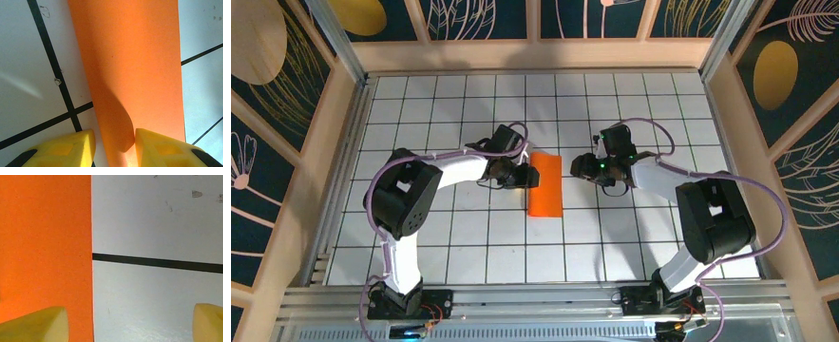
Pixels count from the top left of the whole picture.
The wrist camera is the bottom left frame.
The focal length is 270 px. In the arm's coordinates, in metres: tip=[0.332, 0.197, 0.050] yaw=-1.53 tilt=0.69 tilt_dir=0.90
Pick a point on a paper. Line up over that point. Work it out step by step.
Paper: pixel (34, 244)
Going straight down, the gripper lands at: (174, 290)
Offset right in the picture ≈ -0.088 m
Offset up in the picture ≈ 0.018 m
Picture right, in the arm's axes = (cos(yaw), sin(yaw)) = (cos(-1.53), sin(-1.53)) = (0.041, -0.999)
Picture up, in the arm's axes = (-sin(yaw), cos(yaw)) = (0.999, 0.041)
Move = offset right × picture right + offset up × picture up = -0.088 × (0.041, -0.999) + 0.018 × (0.999, 0.041) = (0.014, 0.089) m
Target = tip + move = (0.332, 0.197) + (0.014, 0.089) = (0.346, 0.286) m
Length of the move = √(0.014² + 0.089²) = 0.090 m
Lined up before moving (within 0.02 m)? 0.090 ≥ 0.02, so no
